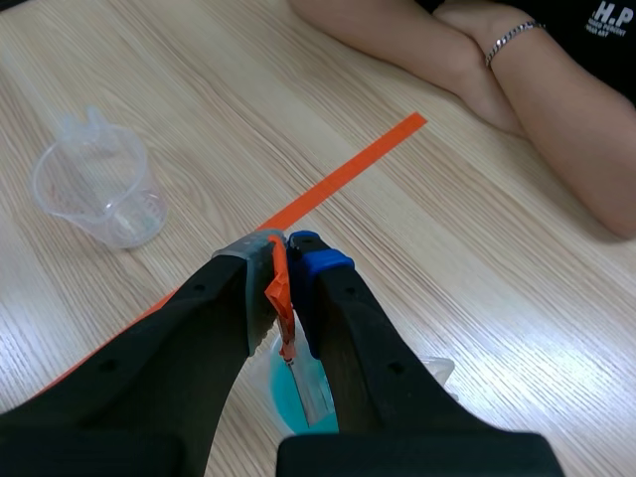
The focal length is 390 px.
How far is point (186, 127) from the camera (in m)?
0.447
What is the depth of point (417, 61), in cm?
44.2
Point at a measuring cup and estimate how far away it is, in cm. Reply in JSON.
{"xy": [91, 199], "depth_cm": 40.9}
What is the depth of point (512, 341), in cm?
34.5
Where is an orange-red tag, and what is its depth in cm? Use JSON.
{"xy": [279, 292], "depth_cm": 10.5}
